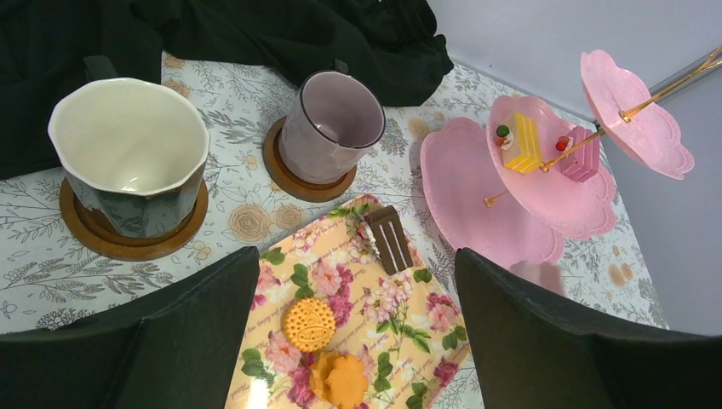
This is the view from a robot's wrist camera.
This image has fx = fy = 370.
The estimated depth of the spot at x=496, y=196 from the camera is 53.0 centimetres.
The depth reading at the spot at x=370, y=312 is 37.4 centimetres.
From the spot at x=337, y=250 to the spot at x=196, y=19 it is 28.7 centimetres.
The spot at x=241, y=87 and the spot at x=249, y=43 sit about 5.2 centimetres from each other.
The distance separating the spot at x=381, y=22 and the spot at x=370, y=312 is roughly 39.6 centimetres.
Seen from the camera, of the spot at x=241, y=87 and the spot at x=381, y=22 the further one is the spot at x=381, y=22.
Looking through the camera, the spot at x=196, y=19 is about 38.5 centimetres away.
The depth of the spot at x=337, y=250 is 38.7 centimetres.
